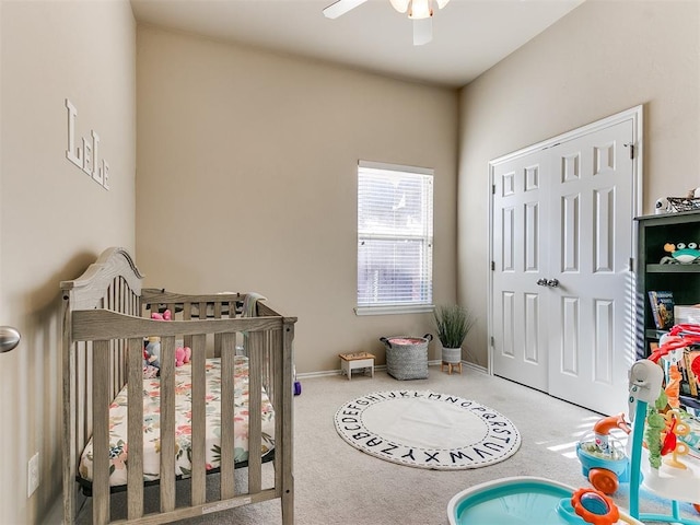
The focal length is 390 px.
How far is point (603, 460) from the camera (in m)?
1.784
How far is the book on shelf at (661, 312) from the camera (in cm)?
207.4
